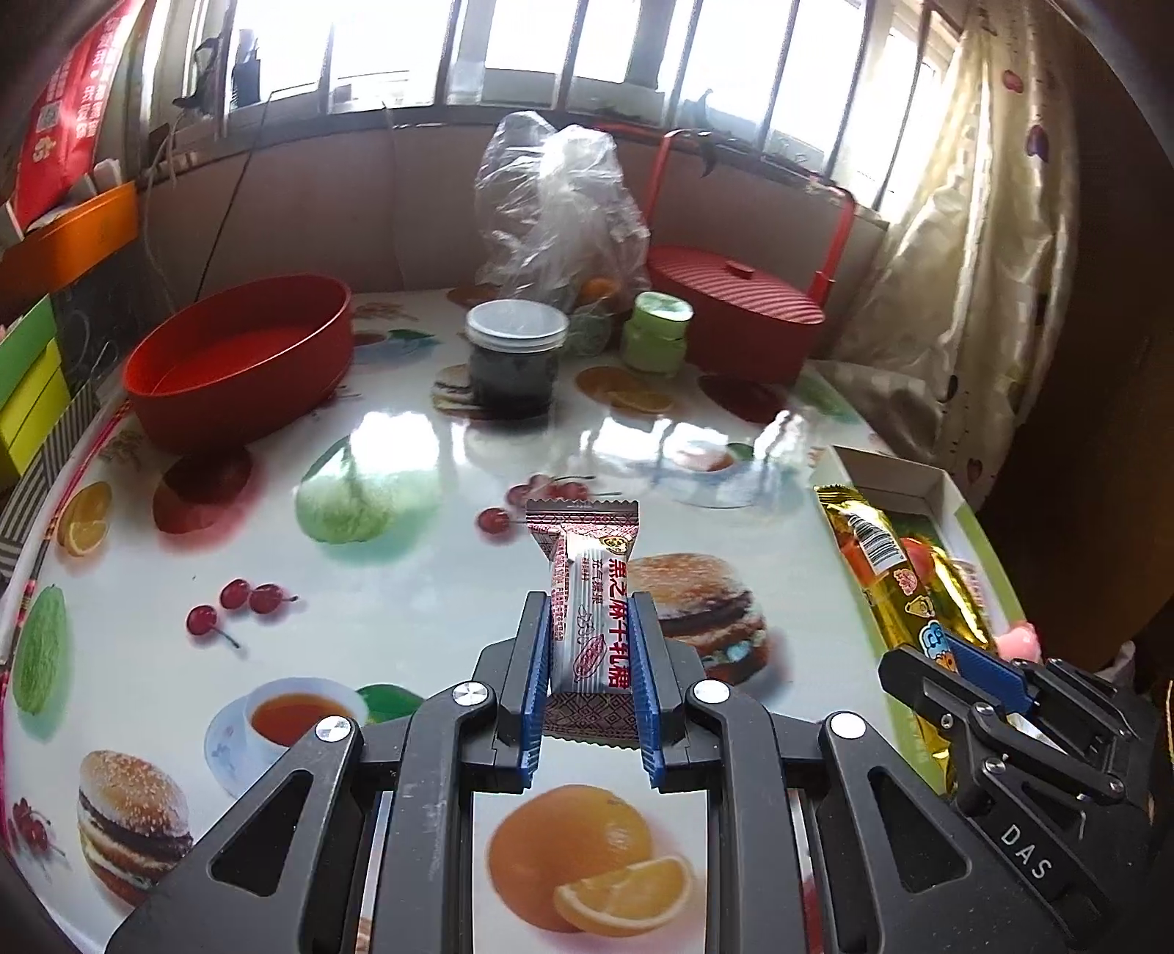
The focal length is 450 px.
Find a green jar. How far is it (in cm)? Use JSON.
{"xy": [658, 331], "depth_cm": 35.1}
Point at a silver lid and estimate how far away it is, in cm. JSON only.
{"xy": [516, 323], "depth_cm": 29.1}
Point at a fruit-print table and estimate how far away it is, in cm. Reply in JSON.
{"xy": [412, 588], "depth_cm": 20.5}
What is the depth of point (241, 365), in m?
0.318
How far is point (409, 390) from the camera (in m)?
0.316
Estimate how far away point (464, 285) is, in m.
0.480
